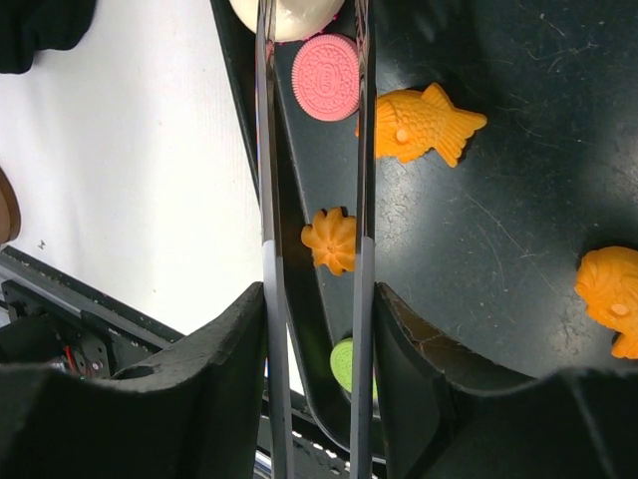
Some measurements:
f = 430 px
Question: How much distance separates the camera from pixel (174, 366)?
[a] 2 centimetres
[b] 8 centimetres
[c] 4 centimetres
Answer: [b] 8 centimetres

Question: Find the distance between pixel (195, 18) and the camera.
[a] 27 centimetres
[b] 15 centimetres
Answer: [a] 27 centimetres

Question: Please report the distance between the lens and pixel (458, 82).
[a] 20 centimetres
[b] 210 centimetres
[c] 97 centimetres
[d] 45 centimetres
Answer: [a] 20 centimetres

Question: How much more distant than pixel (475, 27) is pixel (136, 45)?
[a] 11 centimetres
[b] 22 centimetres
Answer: [a] 11 centimetres

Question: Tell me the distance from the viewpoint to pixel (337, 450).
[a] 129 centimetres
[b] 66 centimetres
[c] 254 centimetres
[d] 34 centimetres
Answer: [d] 34 centimetres

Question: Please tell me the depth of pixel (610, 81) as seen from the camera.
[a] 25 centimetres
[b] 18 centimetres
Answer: [b] 18 centimetres

